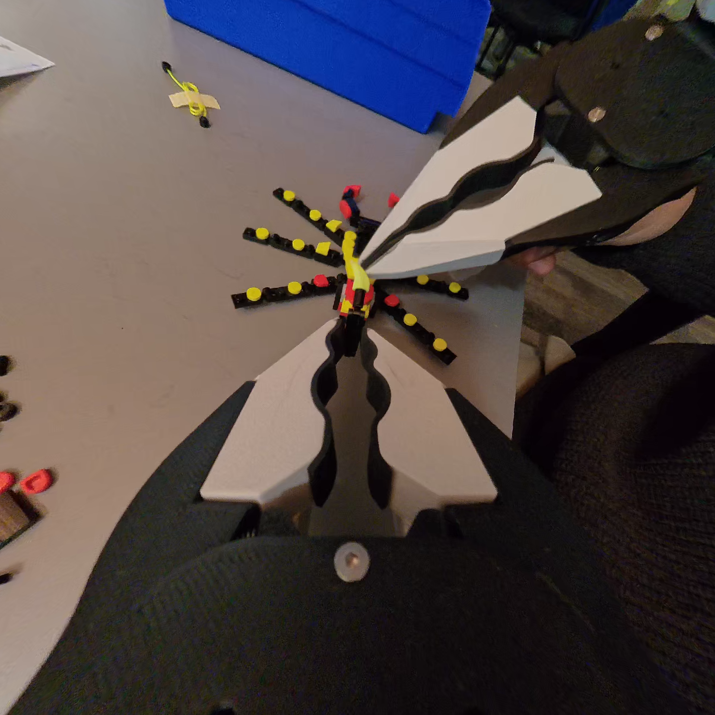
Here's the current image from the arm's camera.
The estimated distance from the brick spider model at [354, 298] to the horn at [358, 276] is 1.2 centimetres.
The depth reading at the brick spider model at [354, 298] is 14.7 centimetres.
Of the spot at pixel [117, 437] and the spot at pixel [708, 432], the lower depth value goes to the spot at pixel [117, 437].
